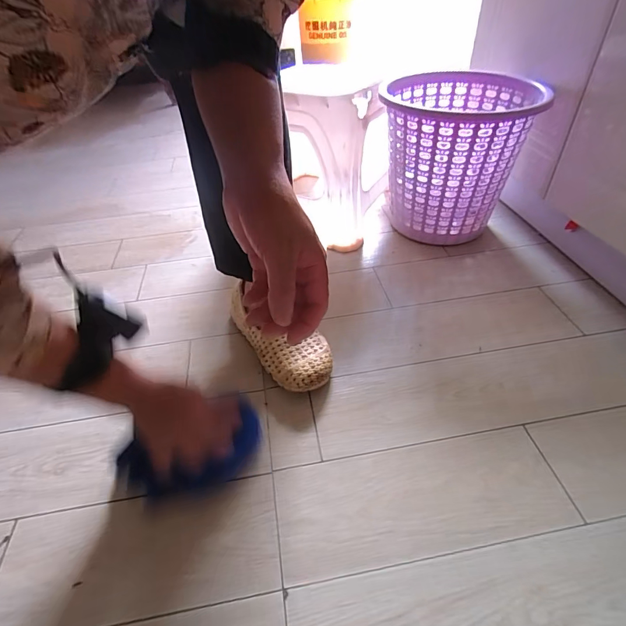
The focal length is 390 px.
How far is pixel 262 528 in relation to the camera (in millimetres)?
407

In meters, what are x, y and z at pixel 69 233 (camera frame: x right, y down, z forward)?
(-0.545, -0.178, 0.865)

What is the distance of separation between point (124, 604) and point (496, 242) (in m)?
0.793

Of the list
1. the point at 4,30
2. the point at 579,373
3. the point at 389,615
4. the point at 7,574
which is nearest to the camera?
the point at 4,30

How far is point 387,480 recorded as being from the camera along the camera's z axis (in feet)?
1.416

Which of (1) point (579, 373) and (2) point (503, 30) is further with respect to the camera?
(2) point (503, 30)

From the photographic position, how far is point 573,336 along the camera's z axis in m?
0.570

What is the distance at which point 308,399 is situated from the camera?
522 mm

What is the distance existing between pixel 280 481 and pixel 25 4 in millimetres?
433

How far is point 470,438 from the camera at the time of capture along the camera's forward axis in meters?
0.464

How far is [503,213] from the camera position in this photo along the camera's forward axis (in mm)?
814

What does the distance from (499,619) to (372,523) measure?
130 millimetres

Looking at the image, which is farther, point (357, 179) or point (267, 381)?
point (357, 179)

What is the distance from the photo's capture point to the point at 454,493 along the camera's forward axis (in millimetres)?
419

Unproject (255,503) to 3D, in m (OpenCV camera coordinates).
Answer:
(-0.064, 0.210, 0.425)

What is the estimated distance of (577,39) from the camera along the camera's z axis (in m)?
0.585

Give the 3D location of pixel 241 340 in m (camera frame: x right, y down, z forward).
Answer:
(-0.112, 0.042, 0.605)

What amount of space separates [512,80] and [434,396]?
0.592 metres

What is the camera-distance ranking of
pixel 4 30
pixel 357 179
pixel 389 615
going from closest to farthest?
pixel 4 30 → pixel 389 615 → pixel 357 179

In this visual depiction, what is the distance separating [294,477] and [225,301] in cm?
34.2

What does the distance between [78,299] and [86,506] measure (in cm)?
24.3

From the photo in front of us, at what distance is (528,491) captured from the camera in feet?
1.366

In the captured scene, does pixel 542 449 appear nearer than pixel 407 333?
Yes
